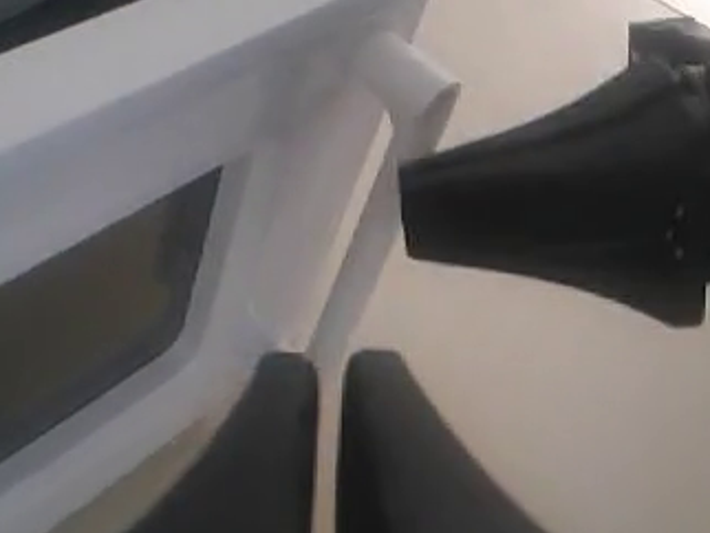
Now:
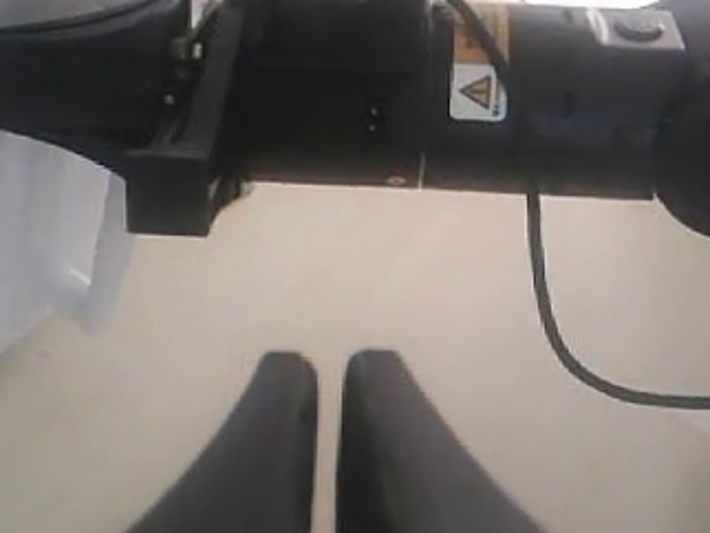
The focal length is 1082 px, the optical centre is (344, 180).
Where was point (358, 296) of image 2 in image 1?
[518, 333]
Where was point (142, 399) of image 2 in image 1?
hidden
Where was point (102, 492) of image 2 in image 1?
hidden
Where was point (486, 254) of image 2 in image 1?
hidden
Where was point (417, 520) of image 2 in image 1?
on the gripper
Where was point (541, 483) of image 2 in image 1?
out of view
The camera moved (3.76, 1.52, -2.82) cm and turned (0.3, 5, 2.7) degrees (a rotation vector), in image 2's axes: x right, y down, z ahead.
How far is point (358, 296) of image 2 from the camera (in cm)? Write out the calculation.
Match in image 1: (518, 333)
Lens distortion: small
With the camera's turn undone = (518, 333) rotated by (-0.3, -5, -2.7) degrees = (429, 331)
Disparity in x = 429 - 358 = 71 px
Pixels from centre = 429 - 344 = 85 px
Depth = (focal length × move right - pixels from centre × move ahead) / disparity = (1082 × 3.76 - 85 × (-2.82)) / 71 = (4068.32 - (-239.7)) / 71 = 4308.02 / 71 = 60.7 cm
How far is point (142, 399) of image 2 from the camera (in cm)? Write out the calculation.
Match in image 1: hidden, so can't triangulate
Depth by eye ≈ 52.2 cm
